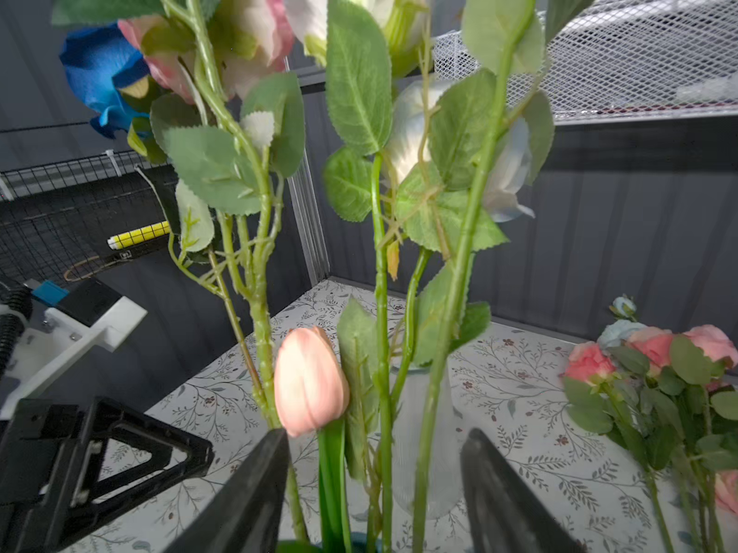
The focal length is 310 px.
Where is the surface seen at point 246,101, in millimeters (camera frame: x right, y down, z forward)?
(-56, -76, 142)

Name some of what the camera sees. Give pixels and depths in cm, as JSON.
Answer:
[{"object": "stems", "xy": [381, 335], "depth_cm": 13.9}]

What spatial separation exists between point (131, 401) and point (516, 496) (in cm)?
72.2

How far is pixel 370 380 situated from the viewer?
146 millimetres

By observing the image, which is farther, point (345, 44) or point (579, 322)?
point (579, 322)

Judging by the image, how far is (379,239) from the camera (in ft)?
0.45

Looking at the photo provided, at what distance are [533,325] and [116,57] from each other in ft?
2.23

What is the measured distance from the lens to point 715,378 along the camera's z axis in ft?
1.19

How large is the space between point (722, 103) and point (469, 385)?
415mm

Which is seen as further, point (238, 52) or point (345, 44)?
point (238, 52)

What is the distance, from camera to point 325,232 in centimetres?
86.3

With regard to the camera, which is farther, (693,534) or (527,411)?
(527,411)

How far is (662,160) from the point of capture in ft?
1.32

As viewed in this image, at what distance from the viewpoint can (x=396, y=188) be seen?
0.14m

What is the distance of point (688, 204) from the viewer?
407 millimetres

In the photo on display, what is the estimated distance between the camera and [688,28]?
309mm

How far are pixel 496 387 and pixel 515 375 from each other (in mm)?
41

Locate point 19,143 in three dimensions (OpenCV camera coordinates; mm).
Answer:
(-466, -167, 419)
